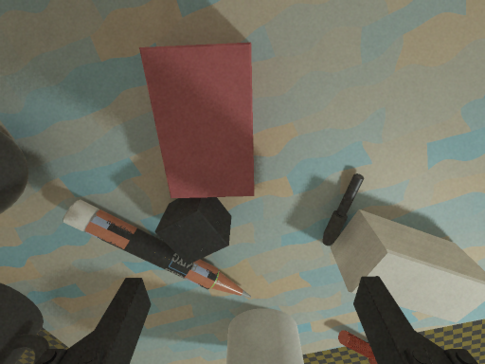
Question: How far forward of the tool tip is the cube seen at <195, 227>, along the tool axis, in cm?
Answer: 2.7 cm

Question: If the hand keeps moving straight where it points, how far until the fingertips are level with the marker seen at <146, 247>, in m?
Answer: 0.043 m

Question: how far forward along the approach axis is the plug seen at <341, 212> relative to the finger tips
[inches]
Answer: 2.0 in

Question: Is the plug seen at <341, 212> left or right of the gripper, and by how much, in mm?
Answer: right 59 mm

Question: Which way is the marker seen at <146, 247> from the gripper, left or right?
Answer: left

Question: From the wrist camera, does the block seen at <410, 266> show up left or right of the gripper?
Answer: right

